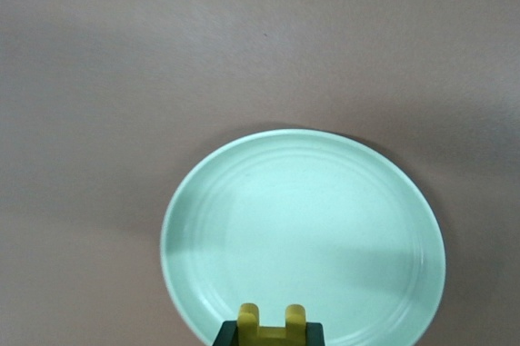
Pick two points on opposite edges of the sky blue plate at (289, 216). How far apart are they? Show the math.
True size ≈ 19.3 cm
Opposite edges: (163, 220), (444, 271)
Apparent size = √((444 - 163)² + (271 - 220)²) = 286 px
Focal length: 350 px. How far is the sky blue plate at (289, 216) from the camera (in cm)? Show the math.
Distance = focal length × true size / apparent size = 350 × 19.3 / 286 = 23.6 cm
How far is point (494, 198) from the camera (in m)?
0.237
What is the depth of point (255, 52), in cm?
22.5
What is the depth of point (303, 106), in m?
0.233
